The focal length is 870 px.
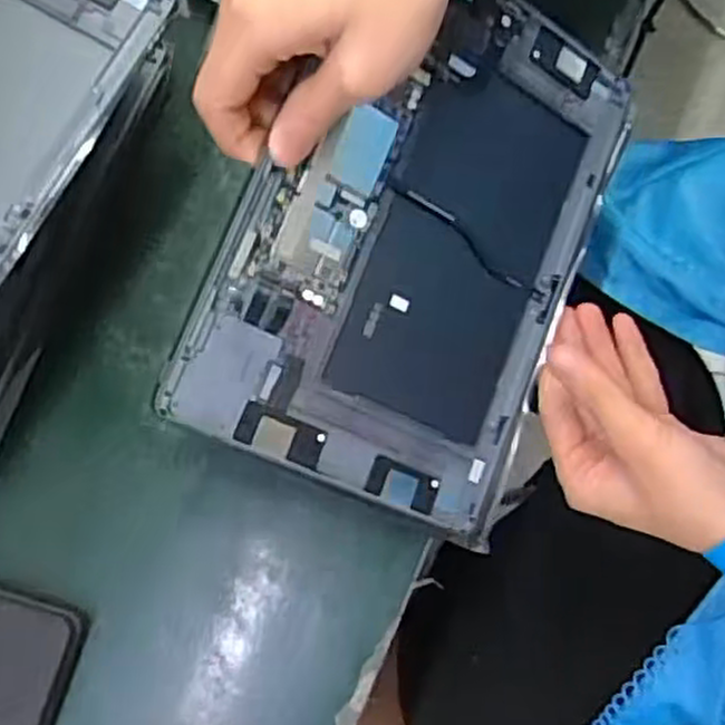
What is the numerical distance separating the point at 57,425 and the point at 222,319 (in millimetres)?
146

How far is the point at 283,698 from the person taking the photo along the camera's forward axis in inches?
16.87

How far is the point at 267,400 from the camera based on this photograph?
378 millimetres

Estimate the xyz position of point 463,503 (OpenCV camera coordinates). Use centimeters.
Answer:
(4.9, 6.9, 42.0)

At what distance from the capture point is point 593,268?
1.934 ft

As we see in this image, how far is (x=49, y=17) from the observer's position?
39.0 centimetres

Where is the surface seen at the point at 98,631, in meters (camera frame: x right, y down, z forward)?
(-0.131, 0.135, 0.441)

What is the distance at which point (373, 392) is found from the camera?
401mm

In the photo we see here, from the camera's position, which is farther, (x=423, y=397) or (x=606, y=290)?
(x=606, y=290)

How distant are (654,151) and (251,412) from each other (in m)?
0.427

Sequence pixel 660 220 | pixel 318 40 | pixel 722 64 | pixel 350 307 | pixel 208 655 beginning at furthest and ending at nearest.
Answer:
1. pixel 722 64
2. pixel 660 220
3. pixel 208 655
4. pixel 350 307
5. pixel 318 40

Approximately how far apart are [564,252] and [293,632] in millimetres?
238

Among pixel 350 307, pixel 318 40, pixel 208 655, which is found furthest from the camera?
pixel 208 655

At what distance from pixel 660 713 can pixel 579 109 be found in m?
0.390

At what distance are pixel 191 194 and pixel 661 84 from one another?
937mm

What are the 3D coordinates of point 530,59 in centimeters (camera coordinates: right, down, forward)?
(8.5, -15.2, 43.2)

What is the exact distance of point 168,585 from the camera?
0.448 metres

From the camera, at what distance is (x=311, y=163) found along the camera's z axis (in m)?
0.382

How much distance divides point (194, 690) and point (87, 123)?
27.1cm

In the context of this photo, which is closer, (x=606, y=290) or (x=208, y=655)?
(x=208, y=655)

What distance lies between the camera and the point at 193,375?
36.2 cm

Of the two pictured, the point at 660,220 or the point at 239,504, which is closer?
the point at 239,504

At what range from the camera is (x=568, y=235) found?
44.2cm
